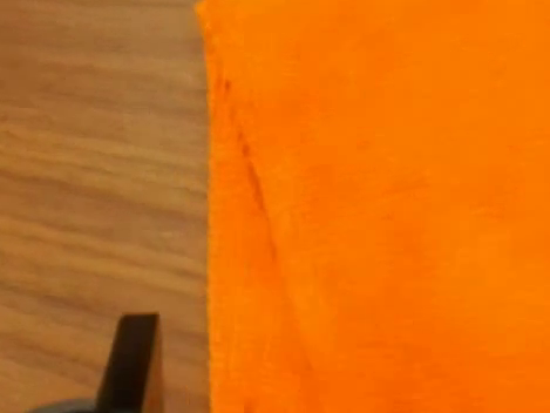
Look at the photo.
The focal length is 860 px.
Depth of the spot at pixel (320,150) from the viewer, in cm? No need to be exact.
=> ~21 cm
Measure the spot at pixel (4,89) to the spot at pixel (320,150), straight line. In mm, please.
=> ~94 mm
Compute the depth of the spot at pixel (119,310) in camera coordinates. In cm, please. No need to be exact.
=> ~22 cm
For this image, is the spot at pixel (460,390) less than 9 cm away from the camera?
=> no
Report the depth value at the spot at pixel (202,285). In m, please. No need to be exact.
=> ~0.21 m
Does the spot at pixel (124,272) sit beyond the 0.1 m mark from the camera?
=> yes
